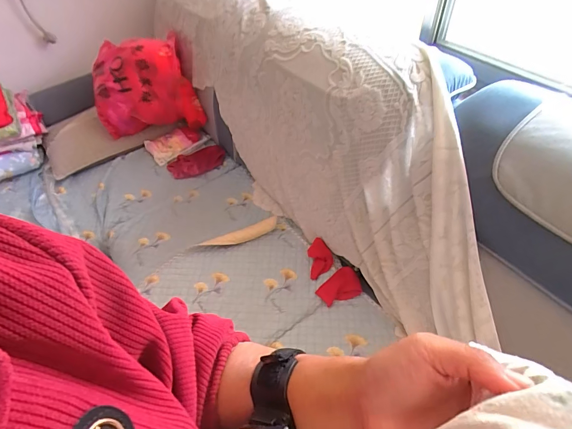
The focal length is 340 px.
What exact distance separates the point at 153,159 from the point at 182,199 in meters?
0.247

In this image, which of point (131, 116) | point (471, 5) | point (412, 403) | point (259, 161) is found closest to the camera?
point (412, 403)

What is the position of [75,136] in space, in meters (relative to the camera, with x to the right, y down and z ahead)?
(-0.873, -0.322, 1.409)

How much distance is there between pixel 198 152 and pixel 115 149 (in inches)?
13.88

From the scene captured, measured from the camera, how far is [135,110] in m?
1.366

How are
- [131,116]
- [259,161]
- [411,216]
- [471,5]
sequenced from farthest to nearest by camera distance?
[131,116] > [259,161] > [471,5] > [411,216]

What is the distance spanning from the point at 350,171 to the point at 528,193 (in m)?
0.372

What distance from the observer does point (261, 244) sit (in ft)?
3.689

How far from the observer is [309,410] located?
25.4 cm

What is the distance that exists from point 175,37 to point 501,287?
51.25 inches

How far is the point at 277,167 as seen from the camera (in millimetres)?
1106

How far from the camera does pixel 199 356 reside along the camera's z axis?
30.5 cm

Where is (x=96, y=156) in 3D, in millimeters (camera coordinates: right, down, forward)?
(-786, -243, 1415)

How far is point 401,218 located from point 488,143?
0.232 metres

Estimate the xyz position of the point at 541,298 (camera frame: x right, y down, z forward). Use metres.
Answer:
(0.457, 0.149, 0.607)

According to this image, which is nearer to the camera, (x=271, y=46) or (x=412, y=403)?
(x=412, y=403)

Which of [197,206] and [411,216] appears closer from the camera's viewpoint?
[411,216]

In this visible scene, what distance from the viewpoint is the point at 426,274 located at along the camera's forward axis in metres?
0.754

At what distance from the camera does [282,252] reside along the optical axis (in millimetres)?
1095

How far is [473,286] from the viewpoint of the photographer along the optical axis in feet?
2.141

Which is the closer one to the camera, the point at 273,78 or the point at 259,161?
the point at 273,78

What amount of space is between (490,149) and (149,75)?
1.137 meters

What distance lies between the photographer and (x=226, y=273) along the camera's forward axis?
1071 millimetres
